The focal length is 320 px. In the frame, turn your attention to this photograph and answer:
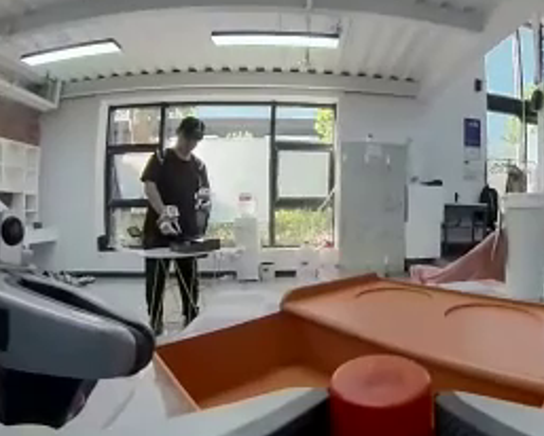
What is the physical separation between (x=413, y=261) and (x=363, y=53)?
273.3 cm

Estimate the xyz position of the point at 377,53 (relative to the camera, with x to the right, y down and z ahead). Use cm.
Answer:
(117.0, -203.5, 355.3)

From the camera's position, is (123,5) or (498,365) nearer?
(498,365)

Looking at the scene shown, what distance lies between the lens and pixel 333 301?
0.986 feet

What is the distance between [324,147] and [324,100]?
684 millimetres

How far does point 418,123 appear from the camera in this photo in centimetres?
419.0

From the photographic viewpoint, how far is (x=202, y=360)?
259 mm

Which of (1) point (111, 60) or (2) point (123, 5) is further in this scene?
(1) point (111, 60)

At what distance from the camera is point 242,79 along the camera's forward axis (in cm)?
445.5

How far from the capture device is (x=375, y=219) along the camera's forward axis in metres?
3.946

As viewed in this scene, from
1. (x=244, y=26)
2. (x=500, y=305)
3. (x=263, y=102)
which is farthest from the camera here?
(x=263, y=102)

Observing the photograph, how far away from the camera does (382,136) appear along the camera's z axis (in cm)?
426.6

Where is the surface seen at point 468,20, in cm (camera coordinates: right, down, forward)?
(168.7, -193.7, 236.0)

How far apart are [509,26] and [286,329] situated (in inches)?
126.06

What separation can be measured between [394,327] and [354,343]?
34 millimetres

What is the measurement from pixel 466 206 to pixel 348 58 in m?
2.645

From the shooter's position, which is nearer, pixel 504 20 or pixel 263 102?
pixel 504 20

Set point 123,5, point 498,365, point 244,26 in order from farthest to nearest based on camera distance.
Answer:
point 244,26, point 123,5, point 498,365

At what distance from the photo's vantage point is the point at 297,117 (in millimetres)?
4726

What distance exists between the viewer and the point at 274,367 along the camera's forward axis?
29.2 centimetres

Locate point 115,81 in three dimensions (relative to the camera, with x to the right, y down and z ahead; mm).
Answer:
(-2378, -1956, 4687)

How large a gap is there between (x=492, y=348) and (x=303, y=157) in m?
4.700

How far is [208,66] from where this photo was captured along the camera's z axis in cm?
438.7
